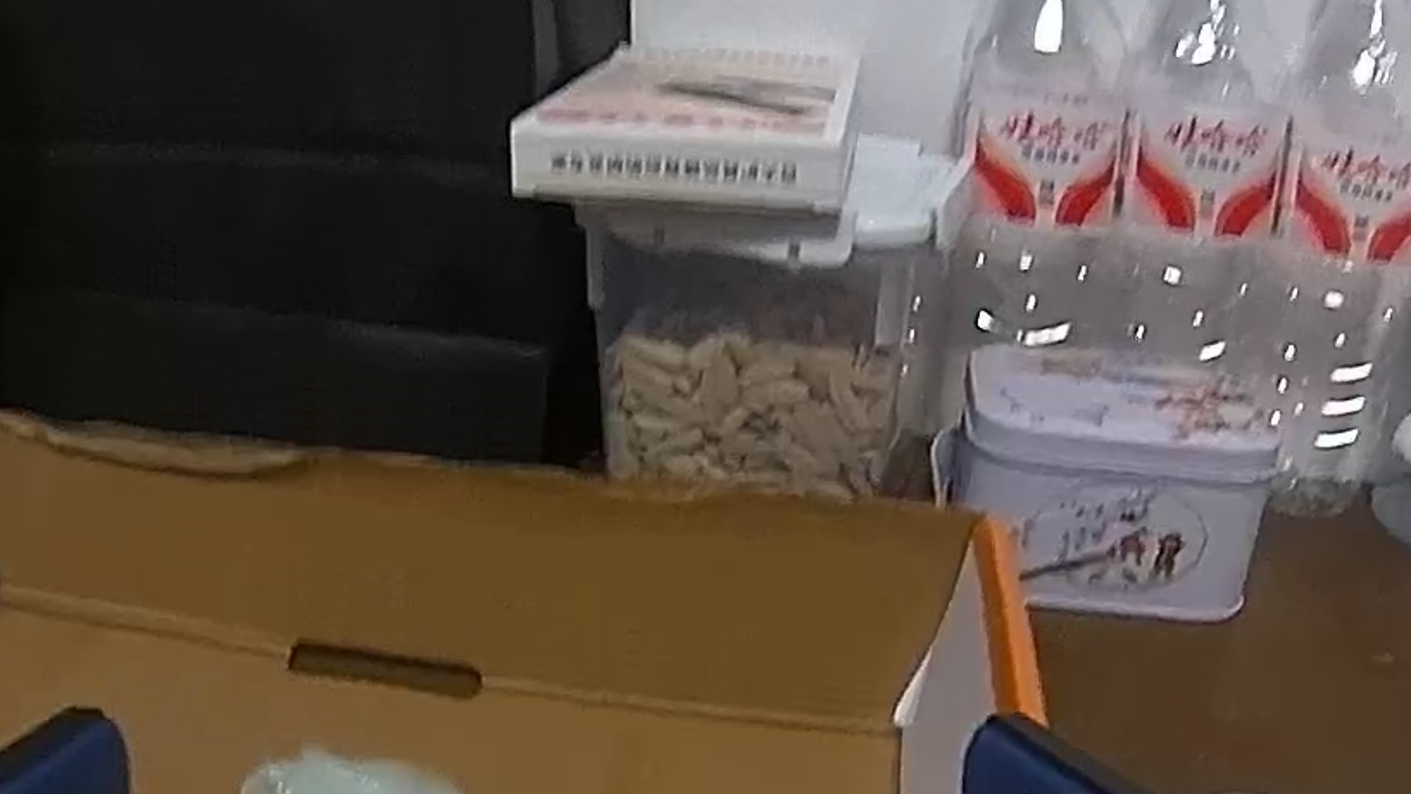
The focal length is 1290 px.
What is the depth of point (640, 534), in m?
0.33
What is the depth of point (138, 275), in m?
0.49
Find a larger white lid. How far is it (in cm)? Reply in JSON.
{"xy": [1039, 408], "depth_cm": 39.2}
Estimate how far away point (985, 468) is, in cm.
39.2
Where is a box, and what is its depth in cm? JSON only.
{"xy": [694, 126], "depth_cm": 36.8}
